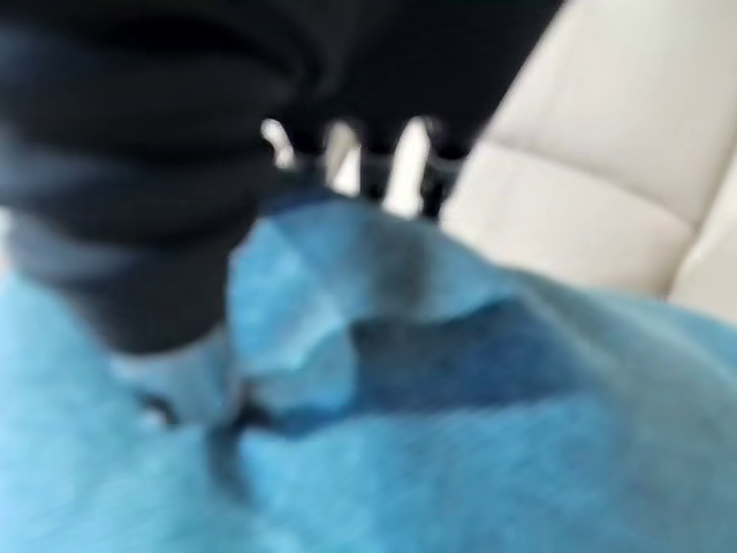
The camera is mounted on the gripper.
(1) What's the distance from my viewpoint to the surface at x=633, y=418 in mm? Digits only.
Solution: 99
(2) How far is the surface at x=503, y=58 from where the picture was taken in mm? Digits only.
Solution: 72
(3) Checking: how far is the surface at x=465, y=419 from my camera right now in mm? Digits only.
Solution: 90
